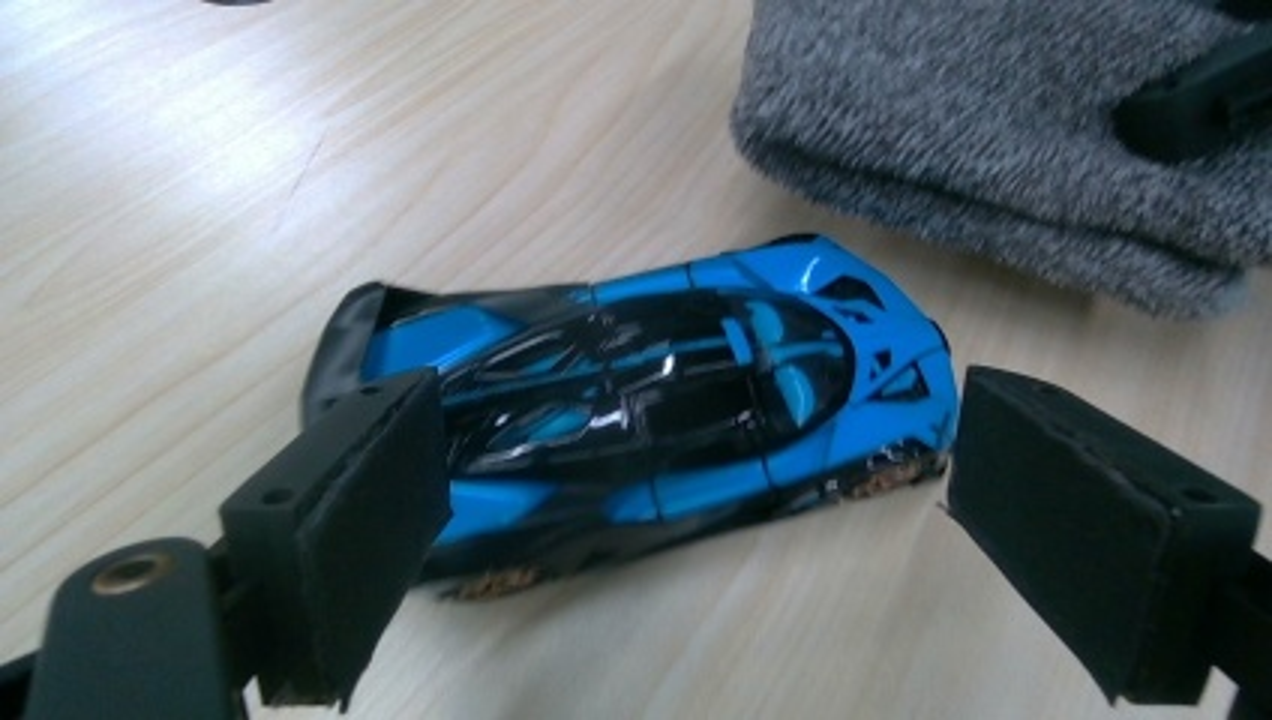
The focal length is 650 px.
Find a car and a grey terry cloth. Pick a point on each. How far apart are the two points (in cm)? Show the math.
Car: at (691, 397), depth ≈ 13.9 cm
Grey terry cloth: at (925, 106), depth ≈ 15.4 cm
Difference in the image plane ≈ 8.9 cm
Depth difference = 15.4 - 13.9 = 1.5 cm
Distance = √(difference in the image plane² + depth difference²) = √(8.9² + 1.5²) = 9.0 cm
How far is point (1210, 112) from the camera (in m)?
0.150
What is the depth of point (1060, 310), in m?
0.198
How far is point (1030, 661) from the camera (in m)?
0.145
